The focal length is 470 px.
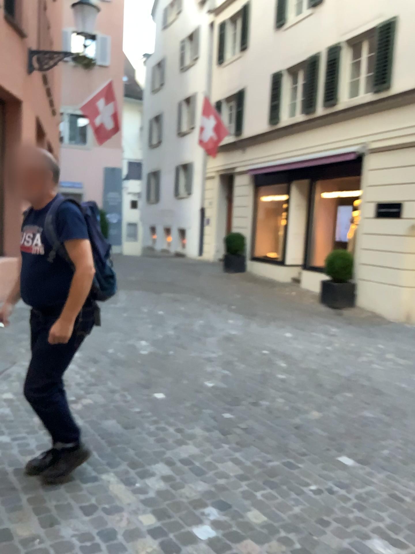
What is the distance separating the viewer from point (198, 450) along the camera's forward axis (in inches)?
116

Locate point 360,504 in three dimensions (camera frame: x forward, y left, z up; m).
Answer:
(2.57, -0.85, -1.28)

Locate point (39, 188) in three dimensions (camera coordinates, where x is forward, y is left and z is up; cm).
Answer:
(222, 80, 39)

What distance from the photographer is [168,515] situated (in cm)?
220

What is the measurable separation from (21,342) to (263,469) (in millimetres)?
3024

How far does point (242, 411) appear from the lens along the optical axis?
3750 millimetres

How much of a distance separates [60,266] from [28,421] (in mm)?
1400

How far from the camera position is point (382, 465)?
3127 mm

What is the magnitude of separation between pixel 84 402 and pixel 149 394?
1.90 ft

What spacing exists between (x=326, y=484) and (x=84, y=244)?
1.95 m

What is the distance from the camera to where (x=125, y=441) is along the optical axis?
9.55 ft

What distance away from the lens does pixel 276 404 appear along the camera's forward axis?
4.02 meters

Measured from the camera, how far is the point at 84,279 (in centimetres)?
215

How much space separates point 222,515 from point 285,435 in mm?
1234

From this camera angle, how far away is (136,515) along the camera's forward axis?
7.12 feet

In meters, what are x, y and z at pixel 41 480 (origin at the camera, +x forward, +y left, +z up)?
(2.31, 0.82, -1.03)

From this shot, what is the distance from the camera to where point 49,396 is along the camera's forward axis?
7.31 ft
